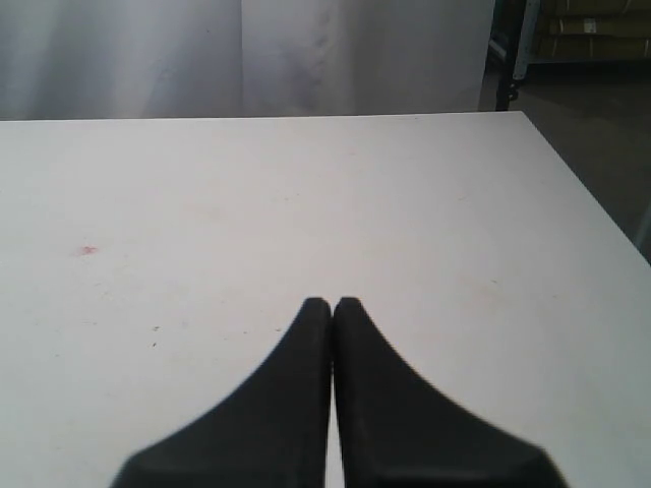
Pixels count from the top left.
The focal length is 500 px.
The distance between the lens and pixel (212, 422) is seven centimetres.
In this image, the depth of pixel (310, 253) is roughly forty-three centimetres.
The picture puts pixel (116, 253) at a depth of forty-three centimetres.
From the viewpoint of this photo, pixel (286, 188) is fifty-two centimetres away.
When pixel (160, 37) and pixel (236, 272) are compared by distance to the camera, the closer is pixel (236, 272).
